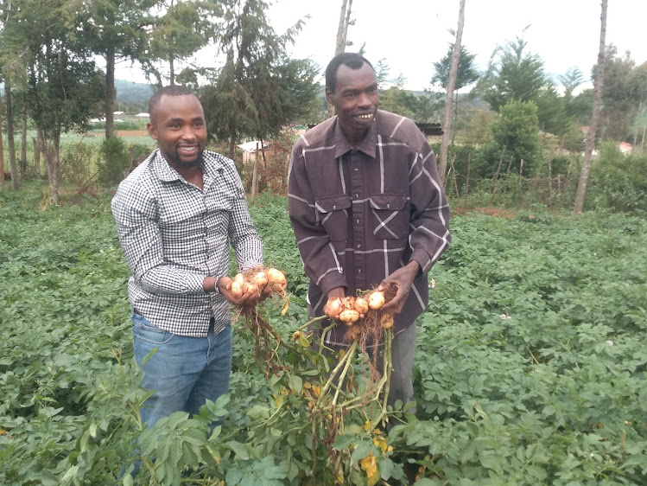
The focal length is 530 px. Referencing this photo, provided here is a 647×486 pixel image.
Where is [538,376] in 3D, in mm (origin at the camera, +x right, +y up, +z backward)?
(1080, -670, -2646)

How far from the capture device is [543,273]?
518 cm

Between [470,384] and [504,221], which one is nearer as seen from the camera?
[470,384]

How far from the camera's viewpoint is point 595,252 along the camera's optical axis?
6.63 m

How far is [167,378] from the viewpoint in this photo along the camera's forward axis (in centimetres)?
213

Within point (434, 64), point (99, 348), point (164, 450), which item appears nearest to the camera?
point (164, 450)

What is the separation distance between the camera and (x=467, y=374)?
2988 mm

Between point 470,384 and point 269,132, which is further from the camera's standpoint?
point 269,132

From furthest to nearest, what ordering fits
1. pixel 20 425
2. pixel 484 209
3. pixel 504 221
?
pixel 484 209 → pixel 504 221 → pixel 20 425

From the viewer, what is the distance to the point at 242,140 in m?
17.6

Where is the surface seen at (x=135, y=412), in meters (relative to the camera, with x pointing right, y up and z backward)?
(-0.64, -0.57, -1.79)

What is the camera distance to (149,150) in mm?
19145

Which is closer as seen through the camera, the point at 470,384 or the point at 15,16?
the point at 470,384

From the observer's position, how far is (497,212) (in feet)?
39.7

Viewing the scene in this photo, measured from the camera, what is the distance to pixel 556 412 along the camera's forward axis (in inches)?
92.1

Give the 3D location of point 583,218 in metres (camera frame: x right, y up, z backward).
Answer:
(4.88, 0.46, -9.88)

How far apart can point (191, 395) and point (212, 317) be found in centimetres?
49

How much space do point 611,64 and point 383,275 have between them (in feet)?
98.2

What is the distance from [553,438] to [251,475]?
1.26 m

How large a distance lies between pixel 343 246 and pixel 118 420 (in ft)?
4.23

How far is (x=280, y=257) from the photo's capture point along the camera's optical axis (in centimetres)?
604

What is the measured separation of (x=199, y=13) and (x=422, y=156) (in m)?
14.5

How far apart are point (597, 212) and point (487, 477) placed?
10.1 m
